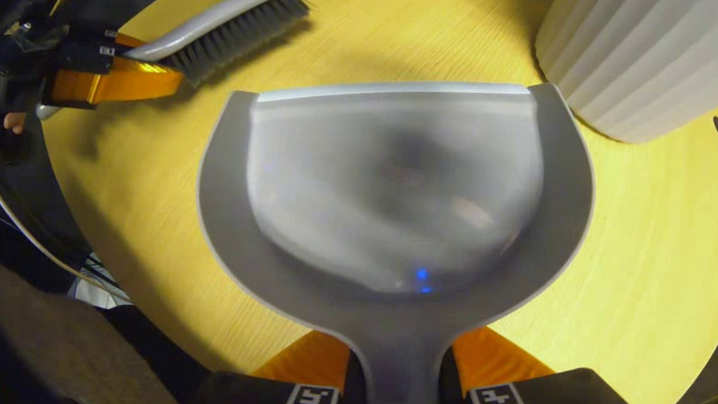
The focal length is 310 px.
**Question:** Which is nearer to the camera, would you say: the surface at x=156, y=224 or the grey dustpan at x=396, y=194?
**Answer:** The grey dustpan at x=396, y=194

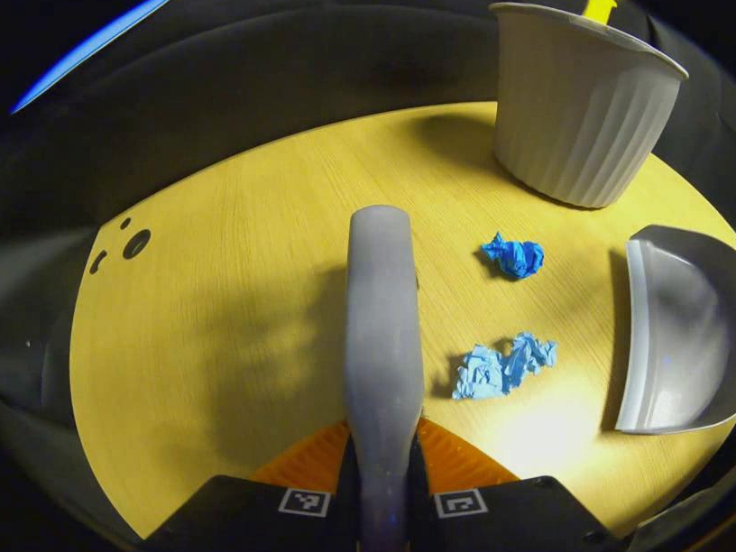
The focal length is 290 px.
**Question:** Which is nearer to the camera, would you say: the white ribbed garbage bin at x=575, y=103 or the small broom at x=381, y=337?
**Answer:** The small broom

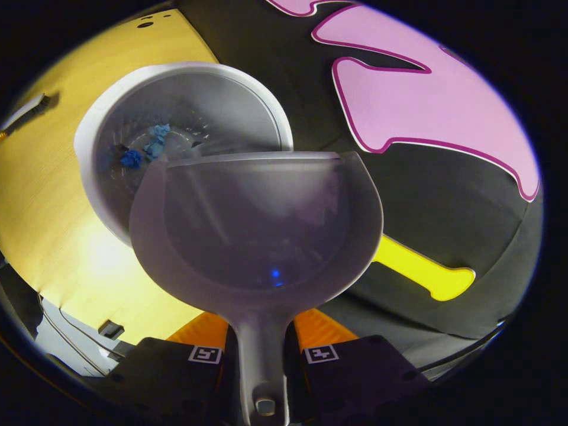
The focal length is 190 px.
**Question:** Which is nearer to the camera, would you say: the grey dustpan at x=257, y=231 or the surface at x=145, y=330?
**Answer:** The grey dustpan at x=257, y=231

